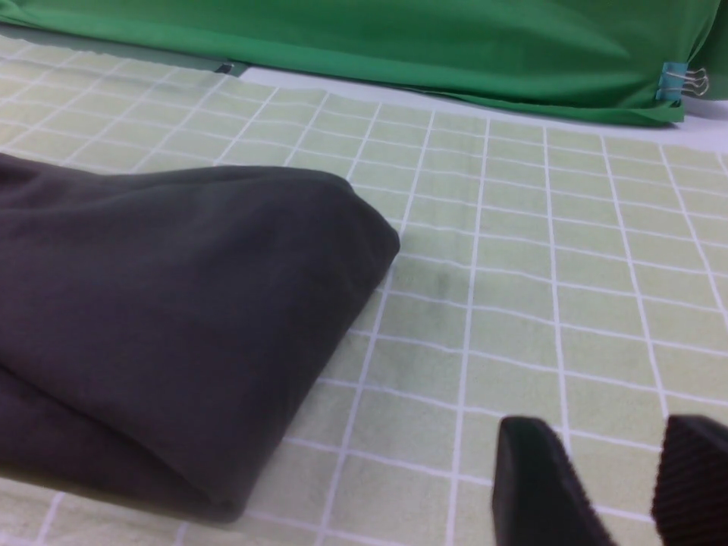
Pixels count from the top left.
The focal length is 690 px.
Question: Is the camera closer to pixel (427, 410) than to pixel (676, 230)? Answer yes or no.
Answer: yes

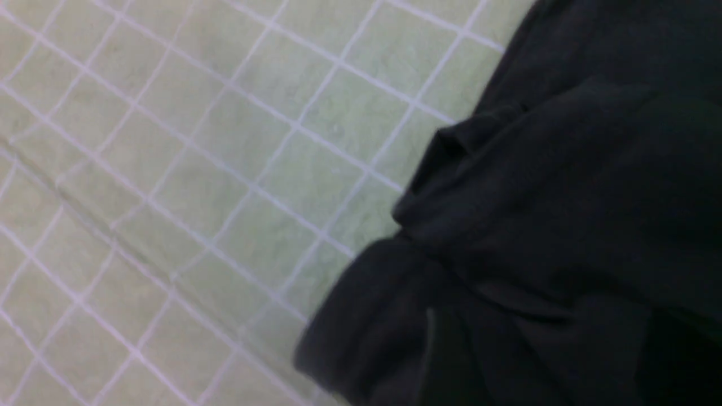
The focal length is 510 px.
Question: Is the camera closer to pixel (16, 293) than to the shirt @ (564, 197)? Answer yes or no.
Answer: no

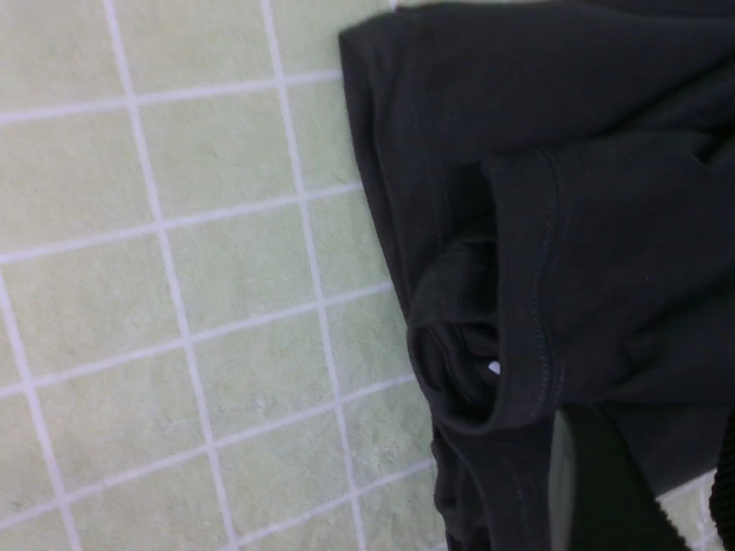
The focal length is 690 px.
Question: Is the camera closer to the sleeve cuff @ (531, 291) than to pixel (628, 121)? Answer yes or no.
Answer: yes

